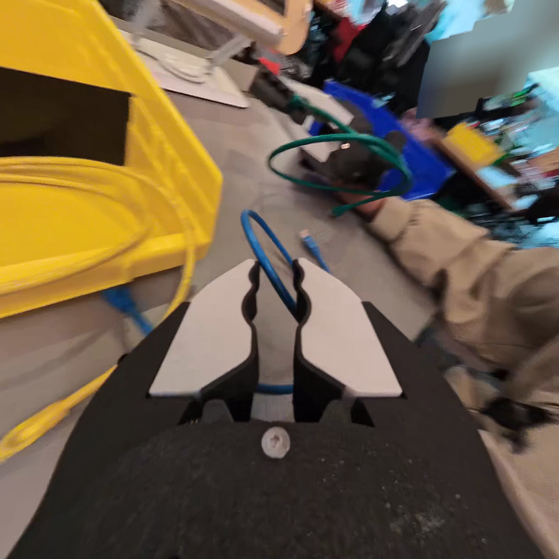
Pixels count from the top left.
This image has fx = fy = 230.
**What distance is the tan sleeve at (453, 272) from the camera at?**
It's about 0.373 meters away.

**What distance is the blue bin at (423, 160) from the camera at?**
It's about 0.573 meters away.

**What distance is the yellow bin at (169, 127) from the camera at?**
It's about 0.185 meters away.

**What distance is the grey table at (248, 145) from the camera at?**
It's about 0.407 meters away.

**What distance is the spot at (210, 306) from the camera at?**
It's about 0.091 meters away.

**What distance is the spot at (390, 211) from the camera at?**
It's about 0.390 meters away.

